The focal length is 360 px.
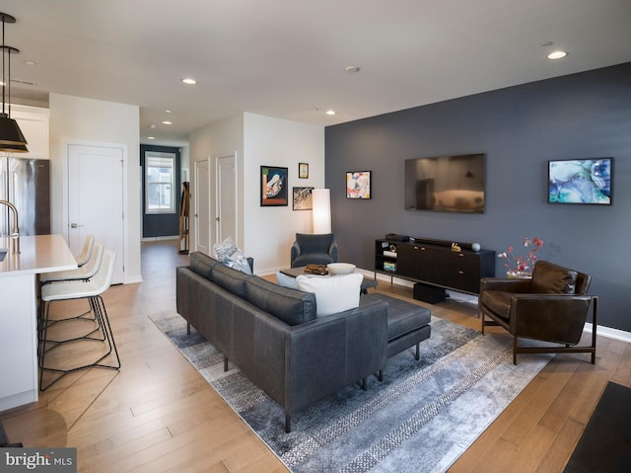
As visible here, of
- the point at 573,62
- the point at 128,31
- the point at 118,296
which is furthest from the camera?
the point at 118,296

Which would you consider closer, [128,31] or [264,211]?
[128,31]

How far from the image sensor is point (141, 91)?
4789mm

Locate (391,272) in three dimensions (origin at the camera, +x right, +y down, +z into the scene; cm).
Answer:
(118, 55, 554)

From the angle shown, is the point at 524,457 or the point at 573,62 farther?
the point at 573,62

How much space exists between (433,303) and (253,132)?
3974 mm

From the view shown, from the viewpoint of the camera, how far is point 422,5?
2.58m

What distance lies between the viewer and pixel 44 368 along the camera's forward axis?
289 centimetres

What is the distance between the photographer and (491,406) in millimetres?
2510

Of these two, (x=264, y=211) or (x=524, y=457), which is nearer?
(x=524, y=457)

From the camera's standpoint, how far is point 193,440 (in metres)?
2.12

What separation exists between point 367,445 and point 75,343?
2.93 meters

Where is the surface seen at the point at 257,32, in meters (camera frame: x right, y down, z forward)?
(-0.48, -1.71, 3.00)

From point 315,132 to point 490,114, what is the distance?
10.8ft

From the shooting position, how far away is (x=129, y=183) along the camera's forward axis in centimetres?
562

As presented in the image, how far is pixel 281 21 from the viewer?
2803 millimetres

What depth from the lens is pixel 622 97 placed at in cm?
360

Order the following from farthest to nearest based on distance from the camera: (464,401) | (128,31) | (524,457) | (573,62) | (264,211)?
(264,211) → (573,62) → (128,31) → (464,401) → (524,457)

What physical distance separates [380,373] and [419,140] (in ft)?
12.6

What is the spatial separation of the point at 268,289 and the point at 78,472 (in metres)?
1.40

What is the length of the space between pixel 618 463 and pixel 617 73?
3874 millimetres

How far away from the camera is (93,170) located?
530cm

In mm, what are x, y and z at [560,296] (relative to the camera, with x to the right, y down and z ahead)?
(2128, 522, 3104)
